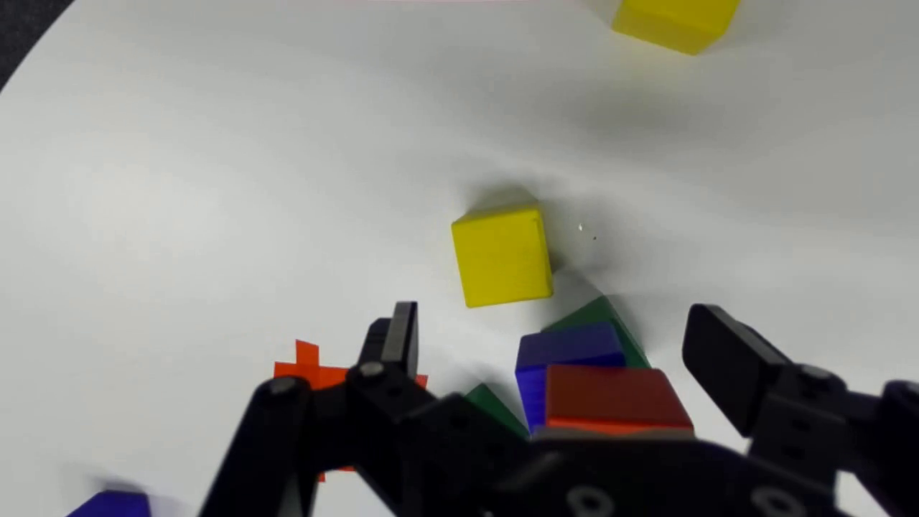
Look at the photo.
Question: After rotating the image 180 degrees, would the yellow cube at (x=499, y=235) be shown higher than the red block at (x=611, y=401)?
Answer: no

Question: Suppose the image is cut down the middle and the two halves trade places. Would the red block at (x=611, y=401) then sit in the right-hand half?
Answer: no

